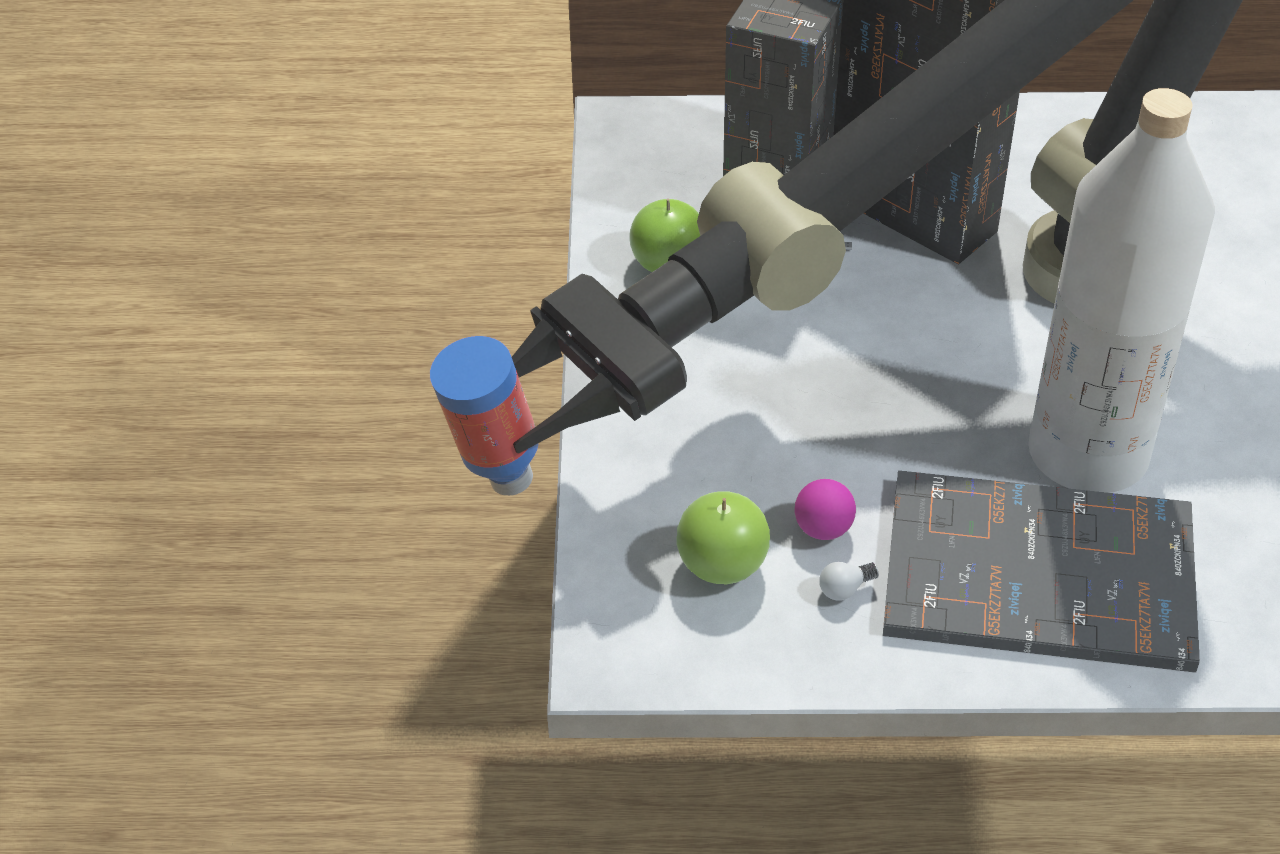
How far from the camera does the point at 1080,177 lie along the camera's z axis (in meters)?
1.445

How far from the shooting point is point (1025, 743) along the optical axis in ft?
6.542

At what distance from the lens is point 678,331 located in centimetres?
131.0

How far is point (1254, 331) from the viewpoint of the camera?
1491mm

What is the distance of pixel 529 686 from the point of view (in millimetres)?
2053

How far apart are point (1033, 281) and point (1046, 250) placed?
0.027m

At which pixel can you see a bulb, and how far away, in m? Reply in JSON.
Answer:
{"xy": [845, 579], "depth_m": 1.295}

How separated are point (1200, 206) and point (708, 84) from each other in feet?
2.448

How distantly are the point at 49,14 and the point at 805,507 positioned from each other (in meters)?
2.024

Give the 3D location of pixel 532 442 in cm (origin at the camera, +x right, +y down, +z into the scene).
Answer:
(-7.1, 1.0, 127.5)

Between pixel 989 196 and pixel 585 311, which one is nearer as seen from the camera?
pixel 585 311

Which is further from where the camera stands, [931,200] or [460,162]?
[460,162]

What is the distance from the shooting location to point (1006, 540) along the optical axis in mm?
1332

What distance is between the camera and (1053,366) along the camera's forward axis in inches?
52.29

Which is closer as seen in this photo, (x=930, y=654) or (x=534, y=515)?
(x=930, y=654)

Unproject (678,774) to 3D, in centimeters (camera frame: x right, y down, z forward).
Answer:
(4.0, 35.7, 197.4)

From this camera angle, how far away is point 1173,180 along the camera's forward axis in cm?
119.7

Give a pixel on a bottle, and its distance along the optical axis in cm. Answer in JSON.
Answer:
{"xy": [485, 410], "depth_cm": 123.6}

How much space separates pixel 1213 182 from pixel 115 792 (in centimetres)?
122.3
